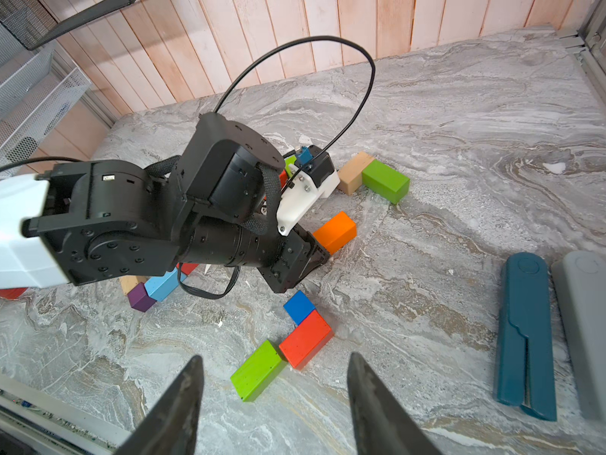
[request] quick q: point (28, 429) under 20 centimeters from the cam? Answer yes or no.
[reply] No.
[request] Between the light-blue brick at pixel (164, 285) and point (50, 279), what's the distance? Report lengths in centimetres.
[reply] Somewhere around 23.9 centimeters.
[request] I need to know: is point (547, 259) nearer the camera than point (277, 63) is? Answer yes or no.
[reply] Yes.
